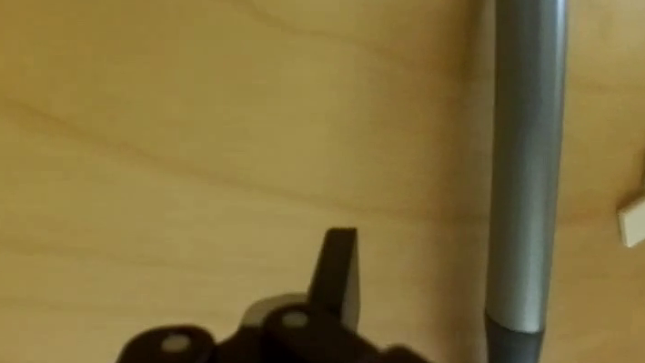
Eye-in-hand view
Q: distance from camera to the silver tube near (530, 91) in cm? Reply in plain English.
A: Somewhere near 19.0 cm.
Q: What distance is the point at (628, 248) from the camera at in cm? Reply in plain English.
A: 27.1 cm or so.
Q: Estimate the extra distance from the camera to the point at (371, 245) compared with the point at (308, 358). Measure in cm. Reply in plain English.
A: 11.5 cm, approximately.
